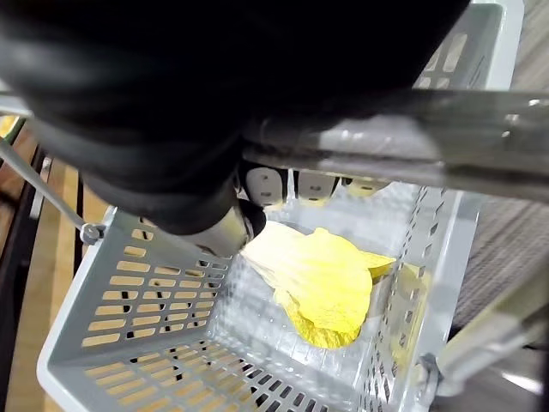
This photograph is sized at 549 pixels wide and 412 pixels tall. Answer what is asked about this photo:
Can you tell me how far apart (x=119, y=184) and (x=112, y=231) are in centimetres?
22.3

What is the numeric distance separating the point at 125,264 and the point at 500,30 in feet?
1.19

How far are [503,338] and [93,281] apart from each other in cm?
29.1

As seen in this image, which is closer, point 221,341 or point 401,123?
point 401,123

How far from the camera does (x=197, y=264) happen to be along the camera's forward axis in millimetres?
344

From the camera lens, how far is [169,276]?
0.32 m

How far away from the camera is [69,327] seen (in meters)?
0.24

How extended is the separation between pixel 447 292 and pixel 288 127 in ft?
0.40

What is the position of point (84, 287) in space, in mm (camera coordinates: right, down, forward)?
(-170, 66, 240)

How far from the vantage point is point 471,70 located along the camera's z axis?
194 millimetres

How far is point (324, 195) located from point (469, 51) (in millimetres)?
193

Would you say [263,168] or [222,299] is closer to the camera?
[263,168]

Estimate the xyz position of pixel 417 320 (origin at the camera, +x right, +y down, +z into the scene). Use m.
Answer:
(0.081, 0.057, 0.140)

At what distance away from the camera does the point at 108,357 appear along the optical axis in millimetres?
264

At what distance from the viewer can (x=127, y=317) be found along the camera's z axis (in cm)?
28.0

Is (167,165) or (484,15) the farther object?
(484,15)

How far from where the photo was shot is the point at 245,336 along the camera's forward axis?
36.9 cm

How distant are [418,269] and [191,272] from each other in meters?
0.27

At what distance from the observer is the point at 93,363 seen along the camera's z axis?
0.25m

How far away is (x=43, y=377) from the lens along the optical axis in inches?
8.69

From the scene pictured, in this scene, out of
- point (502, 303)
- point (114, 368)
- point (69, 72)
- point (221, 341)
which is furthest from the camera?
point (221, 341)

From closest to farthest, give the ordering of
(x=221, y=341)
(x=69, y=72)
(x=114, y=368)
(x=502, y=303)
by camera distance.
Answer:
(x=69, y=72), (x=502, y=303), (x=114, y=368), (x=221, y=341)

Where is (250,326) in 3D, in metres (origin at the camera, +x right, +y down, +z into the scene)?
(-0.024, 0.158, 0.370)
